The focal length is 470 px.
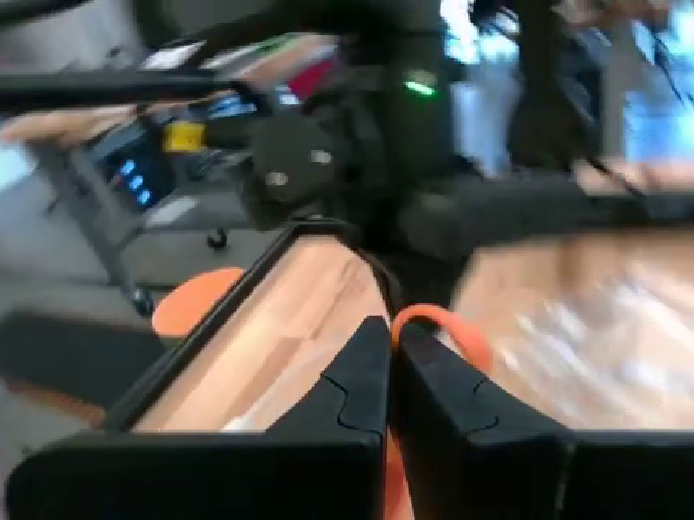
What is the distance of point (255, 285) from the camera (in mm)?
650

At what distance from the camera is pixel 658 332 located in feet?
1.294

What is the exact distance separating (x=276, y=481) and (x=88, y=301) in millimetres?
2948

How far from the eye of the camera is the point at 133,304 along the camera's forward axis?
2.305 m

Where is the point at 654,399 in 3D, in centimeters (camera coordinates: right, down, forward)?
(23.1, 10.5, 34.7)

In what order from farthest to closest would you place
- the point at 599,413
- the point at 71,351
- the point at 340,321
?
the point at 71,351 → the point at 340,321 → the point at 599,413

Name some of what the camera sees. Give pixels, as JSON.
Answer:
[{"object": "orange band", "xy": [467, 341]}]

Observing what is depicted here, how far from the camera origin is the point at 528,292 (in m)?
0.481

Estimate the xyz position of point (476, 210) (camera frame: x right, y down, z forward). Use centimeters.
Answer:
(4.2, -1.6, 15.4)

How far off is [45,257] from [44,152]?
1843 mm

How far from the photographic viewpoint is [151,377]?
0.526m

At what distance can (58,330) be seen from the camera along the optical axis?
2433 mm

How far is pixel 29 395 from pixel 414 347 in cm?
246.5

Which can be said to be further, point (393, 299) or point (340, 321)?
point (340, 321)

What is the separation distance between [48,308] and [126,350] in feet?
3.081

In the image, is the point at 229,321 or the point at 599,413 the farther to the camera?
the point at 229,321

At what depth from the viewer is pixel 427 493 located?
0.243ft

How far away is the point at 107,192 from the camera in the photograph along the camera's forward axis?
3351 millimetres
